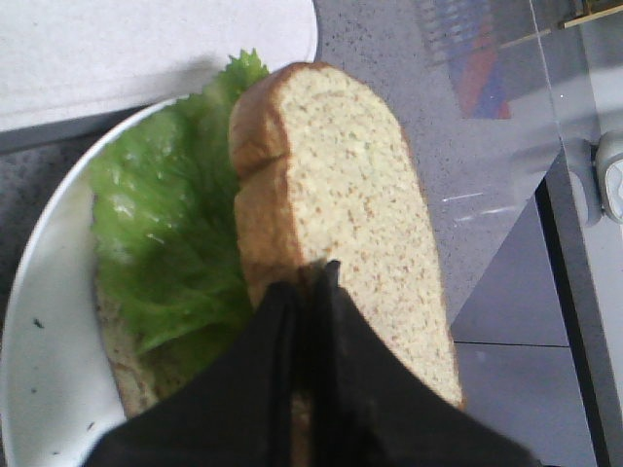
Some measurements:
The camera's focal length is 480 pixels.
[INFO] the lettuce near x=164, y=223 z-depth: 14.0 centimeters
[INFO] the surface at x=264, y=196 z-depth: 12.7 centimeters
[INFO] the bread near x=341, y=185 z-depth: 15.0 centimeters
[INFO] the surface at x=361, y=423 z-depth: 6.5 centimeters
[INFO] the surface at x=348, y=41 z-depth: 30.1 centimeters
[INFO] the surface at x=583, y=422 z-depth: 101.1 centimeters
